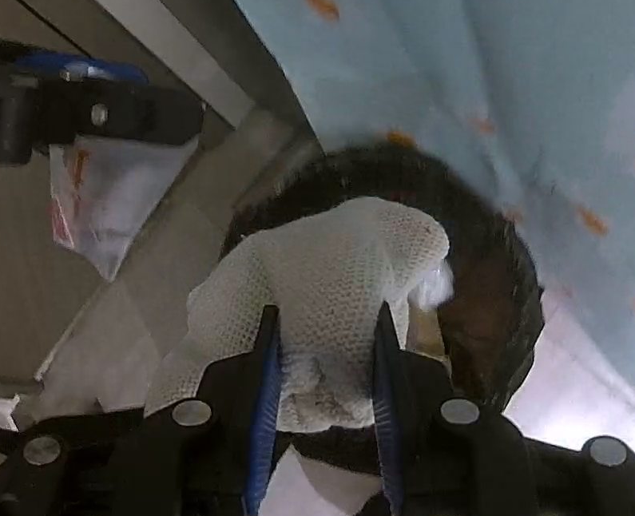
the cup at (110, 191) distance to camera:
16.0 centimetres
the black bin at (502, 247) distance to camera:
34.7 centimetres
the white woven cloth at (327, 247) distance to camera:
13.0 centimetres
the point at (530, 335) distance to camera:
30.3 centimetres
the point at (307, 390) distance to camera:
12.2 centimetres
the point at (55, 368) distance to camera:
116.9 centimetres
